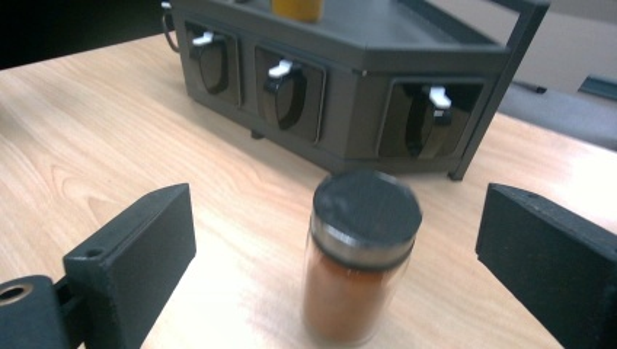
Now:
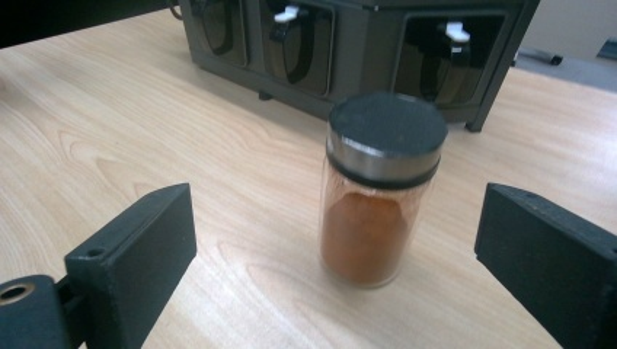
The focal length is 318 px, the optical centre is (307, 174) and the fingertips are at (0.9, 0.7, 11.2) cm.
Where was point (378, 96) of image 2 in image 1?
[361, 175]
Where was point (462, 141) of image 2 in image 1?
[443, 191]
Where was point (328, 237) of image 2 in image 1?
[309, 300]
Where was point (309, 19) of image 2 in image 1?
[302, 71]
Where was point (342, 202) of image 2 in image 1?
[323, 275]
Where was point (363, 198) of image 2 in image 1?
[341, 274]
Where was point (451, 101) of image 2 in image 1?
[435, 155]
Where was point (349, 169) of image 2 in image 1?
[330, 251]
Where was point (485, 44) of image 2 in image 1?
[466, 106]
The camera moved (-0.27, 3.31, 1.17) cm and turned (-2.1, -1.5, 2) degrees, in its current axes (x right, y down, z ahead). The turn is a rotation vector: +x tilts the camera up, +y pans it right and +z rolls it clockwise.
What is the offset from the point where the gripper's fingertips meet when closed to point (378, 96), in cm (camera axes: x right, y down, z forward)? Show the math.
In image 1: (361, 175)
Lens distortion: small
Without the rotation = (361, 175) rotated by (2.1, 1.5, -2) degrees = (369, 161)
Parallax in y = 161 - 96 = 65 px
Pixels from centre = 161 - 174 = -13 px
Depth = (focal length * move down - pixels from centre * move ahead) / parallax = (318 * 3.31 - (-13) * 1.17) / 65 = (1052.58 - (-15.21)) / 65 = 1067.79 / 65 = 16.4 cm
Right of the camera = (x - centre x) * depth / focal length = (378 - 307) * 16.4 / 318 = 3.7 cm
Down from the camera = (y - centre y) * depth / focal length = (96 - 174) * 16.4 / 318 = -4.0 cm
From the fingertips = (right, down, depth) - fingertips = (3.7, -4.0, 16.4) - (0.9, 0.7, 11.2) = (2.8, -4.7, 5.2) cm
Between the fingers? no
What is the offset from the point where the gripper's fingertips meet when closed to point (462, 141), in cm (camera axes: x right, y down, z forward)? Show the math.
In image 1: (443, 191)
Lens distortion: small
Without the rotation = (443, 191) rotated by (2.1, 1.5, -2) degrees = (453, 175)
Parallax in y = 175 - 141 = 34 px
Pixels from centre = 175 - 174 = 1 px
Depth = (focal length * move down - pixels from centre * move ahead) / parallax = (318 * 3.31 - 1 * 1.17) / 34 = (1052.58 - 1.17) / 34 = 1051.41 / 34 = 30.9 cm
Right of the camera = (x - centre x) * depth / focal length = (462 - 307) * 30.9 / 318 = 15.1 cm
Down from the camera = (y - centre y) * depth / focal length = (141 - 174) * 30.9 / 318 = -3.2 cm
From the fingertips = (right, down, depth) - fingertips = (15.1, -3.2, 30.9) - (0.9, 0.7, 11.2) = (14.2, -3.9, 19.7) cm
Between the fingers? no
